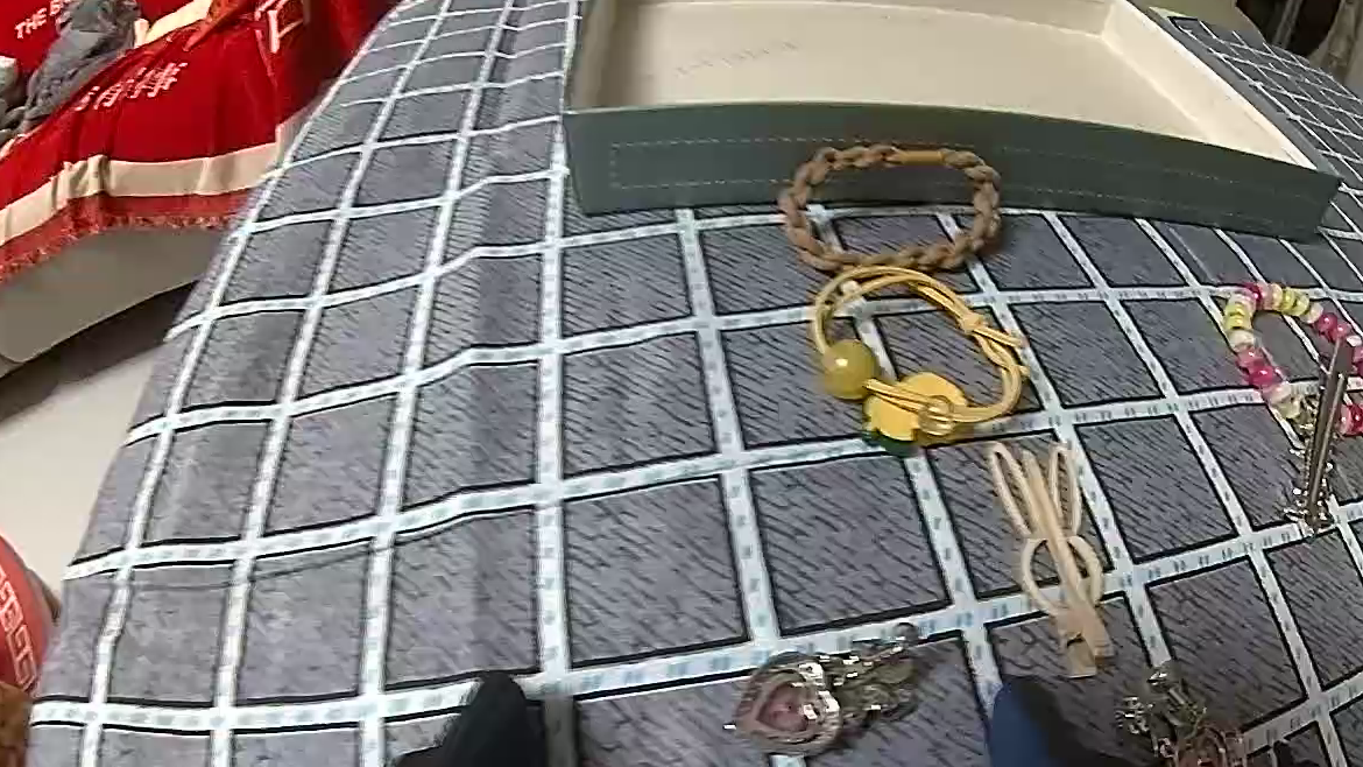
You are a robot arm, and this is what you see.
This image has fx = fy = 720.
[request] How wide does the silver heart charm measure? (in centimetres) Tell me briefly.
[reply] The silver heart charm: about 1.7 centimetres.
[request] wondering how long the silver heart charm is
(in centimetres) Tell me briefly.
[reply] Best guess, 3.6 centimetres.
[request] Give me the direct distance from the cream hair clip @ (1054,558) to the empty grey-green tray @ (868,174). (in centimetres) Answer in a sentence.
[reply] They're about 12.6 centimetres apart.
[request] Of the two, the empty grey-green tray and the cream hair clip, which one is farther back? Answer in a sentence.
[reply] My answer is the empty grey-green tray.
